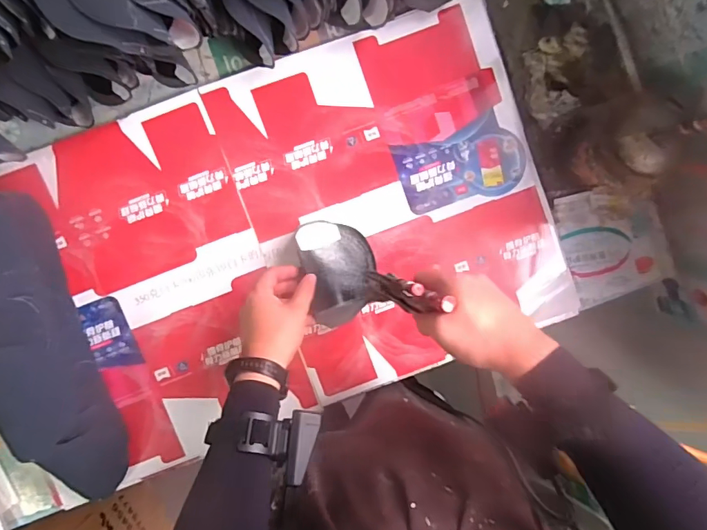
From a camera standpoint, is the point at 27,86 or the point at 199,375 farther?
the point at 199,375

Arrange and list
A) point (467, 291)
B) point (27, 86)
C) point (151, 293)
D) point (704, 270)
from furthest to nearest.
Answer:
point (704, 270) > point (151, 293) > point (27, 86) > point (467, 291)

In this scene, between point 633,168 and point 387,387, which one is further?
point 387,387

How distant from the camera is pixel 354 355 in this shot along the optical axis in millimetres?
644

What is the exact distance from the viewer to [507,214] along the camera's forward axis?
25.76 inches

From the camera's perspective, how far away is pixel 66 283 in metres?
0.590

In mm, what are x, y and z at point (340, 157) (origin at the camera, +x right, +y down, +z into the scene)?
(-19, -147, 629)

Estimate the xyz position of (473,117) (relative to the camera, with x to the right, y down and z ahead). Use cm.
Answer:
(16.5, -20.4, 64.1)

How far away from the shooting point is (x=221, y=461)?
41.3cm

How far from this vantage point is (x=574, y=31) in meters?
0.644

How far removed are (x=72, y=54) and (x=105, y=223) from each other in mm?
206

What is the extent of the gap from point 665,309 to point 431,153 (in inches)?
18.43

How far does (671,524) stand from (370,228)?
1.429 ft

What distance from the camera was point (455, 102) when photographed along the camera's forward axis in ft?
2.080

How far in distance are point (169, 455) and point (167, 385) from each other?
0.336 feet

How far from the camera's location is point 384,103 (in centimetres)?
63.2

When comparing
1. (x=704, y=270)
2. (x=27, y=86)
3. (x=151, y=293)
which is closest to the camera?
(x=27, y=86)

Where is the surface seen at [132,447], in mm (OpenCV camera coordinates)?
(-308, 255, 623)

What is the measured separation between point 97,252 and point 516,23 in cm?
65.2

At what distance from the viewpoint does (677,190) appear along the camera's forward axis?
0.645m

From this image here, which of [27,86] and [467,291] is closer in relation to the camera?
[467,291]

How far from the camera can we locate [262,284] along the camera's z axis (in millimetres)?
520

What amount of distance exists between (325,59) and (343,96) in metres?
0.053
